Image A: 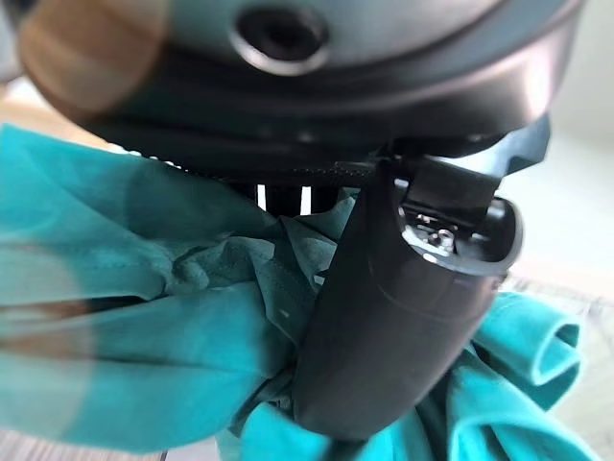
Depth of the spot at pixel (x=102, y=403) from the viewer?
3.1 inches.
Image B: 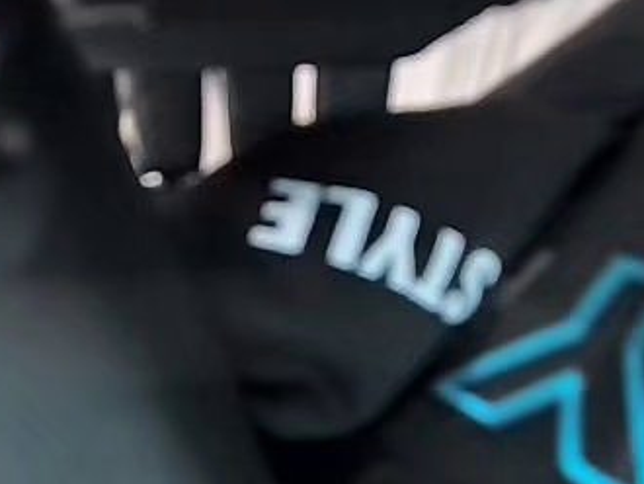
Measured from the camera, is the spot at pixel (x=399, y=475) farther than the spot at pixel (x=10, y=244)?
Yes.
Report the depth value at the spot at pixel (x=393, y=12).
2.8 inches.
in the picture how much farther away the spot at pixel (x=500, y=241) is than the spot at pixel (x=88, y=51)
2.3 inches.
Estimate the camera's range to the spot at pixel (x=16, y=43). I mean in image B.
2.2 inches.
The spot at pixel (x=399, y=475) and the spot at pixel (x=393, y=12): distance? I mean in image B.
3.3 inches.
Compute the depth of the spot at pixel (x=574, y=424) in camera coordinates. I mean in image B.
4.8 inches.
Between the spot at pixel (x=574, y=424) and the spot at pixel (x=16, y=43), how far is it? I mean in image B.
4.5 inches.
